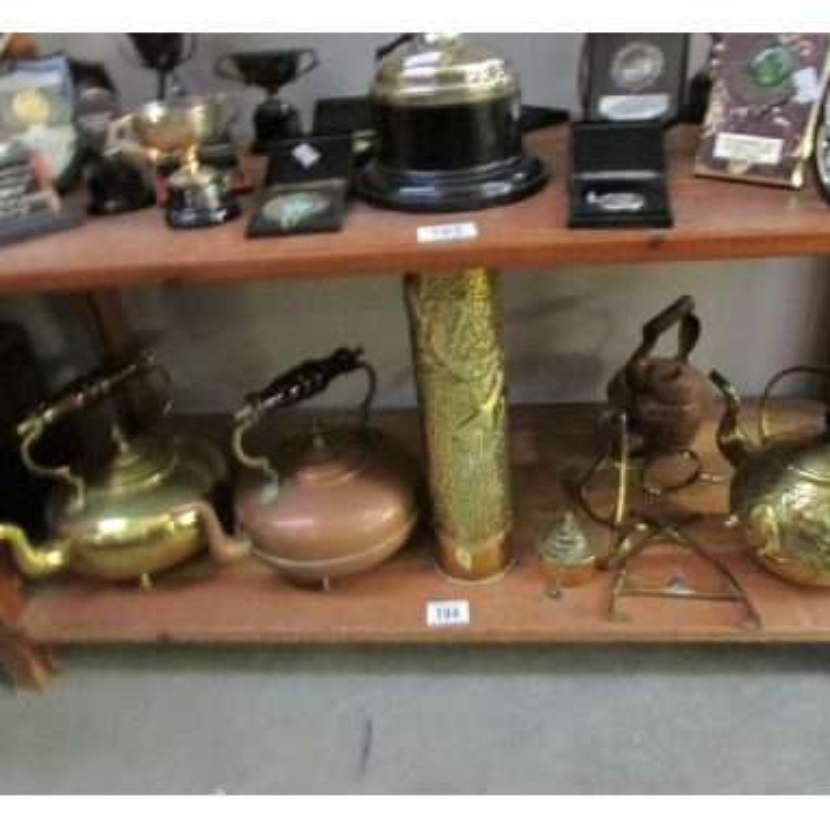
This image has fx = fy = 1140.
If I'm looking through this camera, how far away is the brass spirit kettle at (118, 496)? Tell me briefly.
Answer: The brass spirit kettle at (118, 496) sits about 1.215 metres away.
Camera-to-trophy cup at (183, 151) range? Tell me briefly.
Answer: 1.066 metres.
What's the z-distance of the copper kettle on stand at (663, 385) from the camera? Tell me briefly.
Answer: Looks like 1.279 metres.
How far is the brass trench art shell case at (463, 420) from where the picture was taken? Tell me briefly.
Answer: Depth: 1.121 metres.
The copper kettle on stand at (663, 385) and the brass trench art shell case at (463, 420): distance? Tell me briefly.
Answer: Looks like 0.279 metres.
